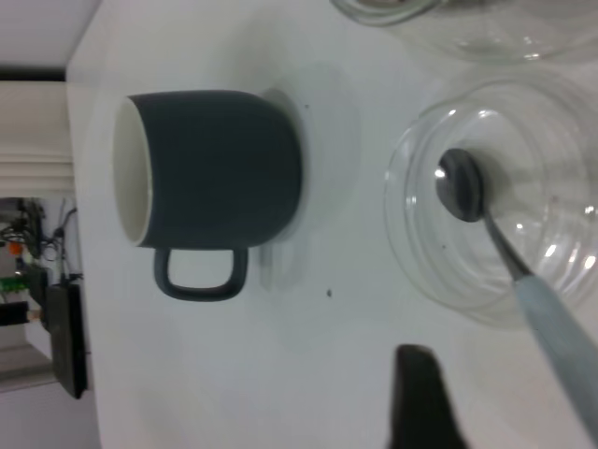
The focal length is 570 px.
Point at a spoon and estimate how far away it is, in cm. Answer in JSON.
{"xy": [460, 187], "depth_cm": 20.7}
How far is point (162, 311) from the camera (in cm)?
55.9
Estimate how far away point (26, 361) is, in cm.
280.8
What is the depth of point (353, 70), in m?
0.270
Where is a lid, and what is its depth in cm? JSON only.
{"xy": [403, 214], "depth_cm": 24.9}
